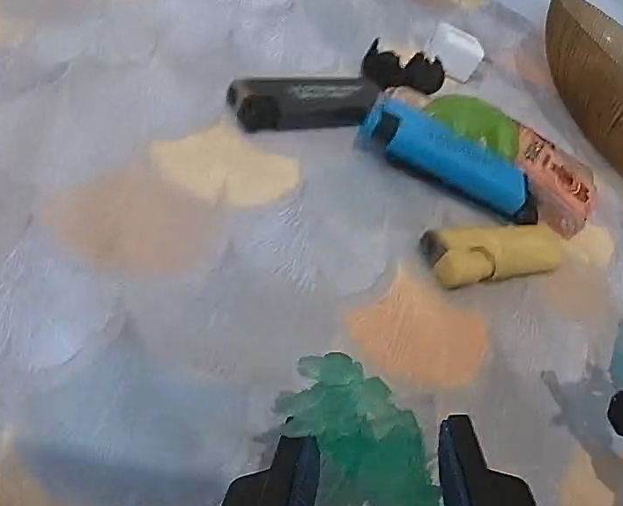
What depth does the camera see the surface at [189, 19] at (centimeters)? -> Close to 24.0 centimeters.
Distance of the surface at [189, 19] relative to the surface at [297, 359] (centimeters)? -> Roughly 17.7 centimeters in a straight line.
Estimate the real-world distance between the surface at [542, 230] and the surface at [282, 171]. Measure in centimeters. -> Approximately 12.2 centimeters.
